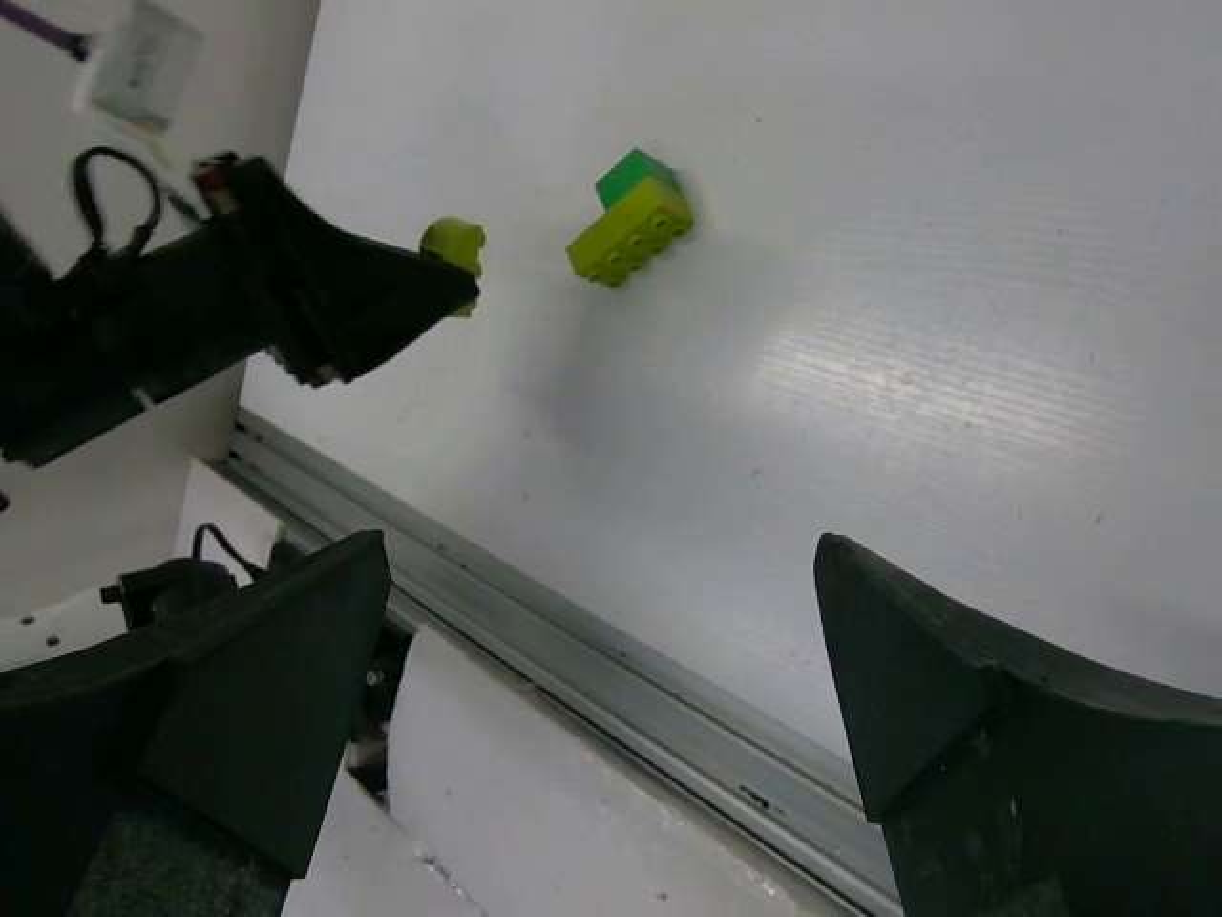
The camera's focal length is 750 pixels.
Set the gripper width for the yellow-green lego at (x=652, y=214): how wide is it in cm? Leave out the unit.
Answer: 3.3
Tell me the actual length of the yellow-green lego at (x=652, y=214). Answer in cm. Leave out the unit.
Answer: 6.8
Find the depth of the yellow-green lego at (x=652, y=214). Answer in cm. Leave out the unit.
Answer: 38.2
